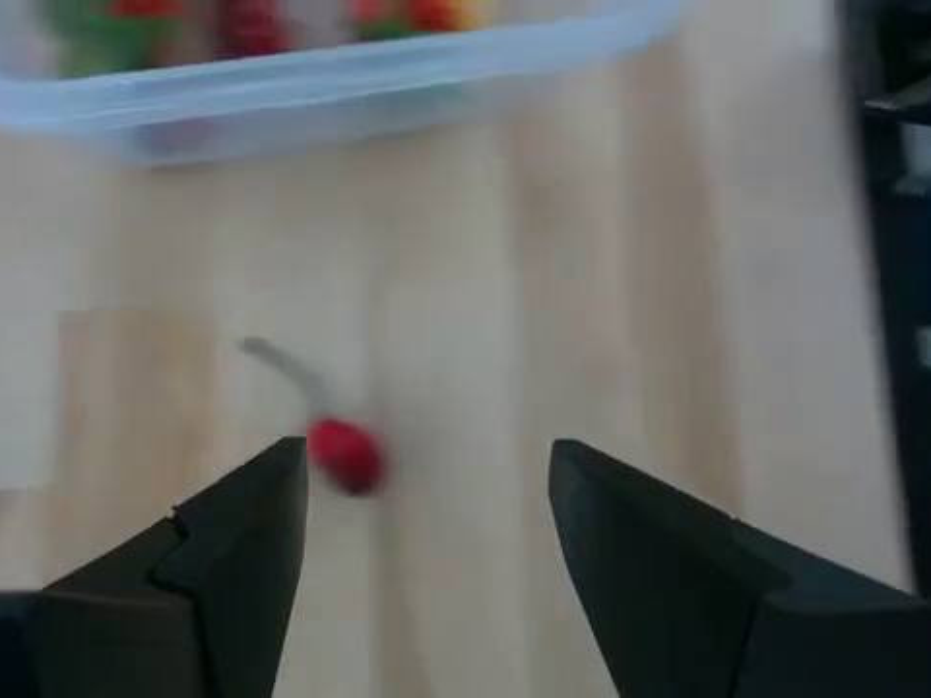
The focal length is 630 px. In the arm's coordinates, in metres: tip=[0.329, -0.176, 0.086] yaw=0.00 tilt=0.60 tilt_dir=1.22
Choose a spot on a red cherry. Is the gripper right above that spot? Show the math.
Red cherry: pixel (344, 452)
Spot straight below the gripper: (359, 474)
Offset right in the image ≈ -0.004 m
Offset up in the image ≈ 0.006 m
Image right, in the arm's axes = (cos(yaw), sin(yaw)) = (cos(0.00), sin(0.00)) = (1.000, 0.000)
Image up, in the arm's axes = (-sin(yaw), cos(yaw)) = (0.000, 1.000)
Move = offset right × image right + offset up × image up = -0.004 × (1.000, 0.000) + 0.006 × (0.000, 1.000) = (-0.004, 0.006) m
Target = tip + move = (0.329, -0.176) + (-0.004, 0.006) = (0.325, -0.170) m
Length of the move = √((-0.004)² + 0.006²) = 0.007 m
Lined up (within 0.02 m)? 0.007 < 0.02, so yes
